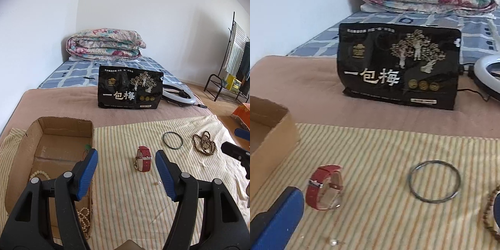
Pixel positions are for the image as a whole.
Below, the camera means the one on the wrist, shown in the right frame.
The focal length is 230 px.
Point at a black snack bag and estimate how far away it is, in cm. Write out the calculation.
Position in the image: (398, 66)
Edges: (394, 103), (401, 24)
Size in pixels = √((401 - 394)² + (103 - 24)²) = 79 px
Actual size ≈ 14.8 cm
Depth = focal length · actual size / size in pixels = 230 · 14.8 / 79 = 43.1 cm
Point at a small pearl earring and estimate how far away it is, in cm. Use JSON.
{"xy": [334, 242], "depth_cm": 23.4}
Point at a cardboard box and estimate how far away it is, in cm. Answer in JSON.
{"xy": [260, 161], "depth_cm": 28.6}
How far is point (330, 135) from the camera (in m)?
0.383
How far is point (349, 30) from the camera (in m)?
0.409
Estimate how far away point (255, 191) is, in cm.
28.6
